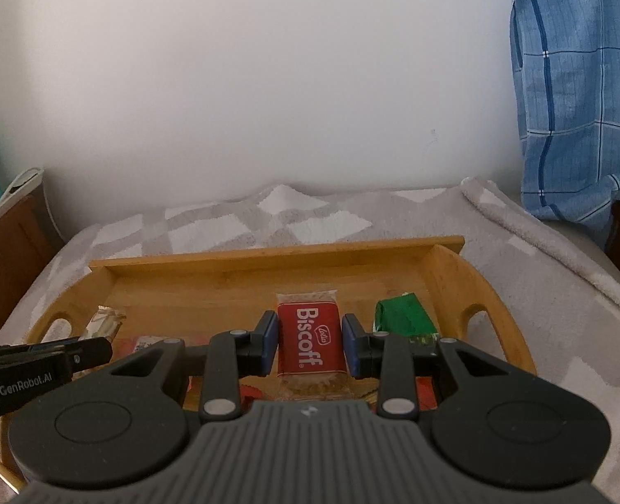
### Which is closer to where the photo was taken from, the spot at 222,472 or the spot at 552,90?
The spot at 222,472.

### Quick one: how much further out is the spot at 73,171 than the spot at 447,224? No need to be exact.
107 mm.

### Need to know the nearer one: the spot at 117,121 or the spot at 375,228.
The spot at 375,228.

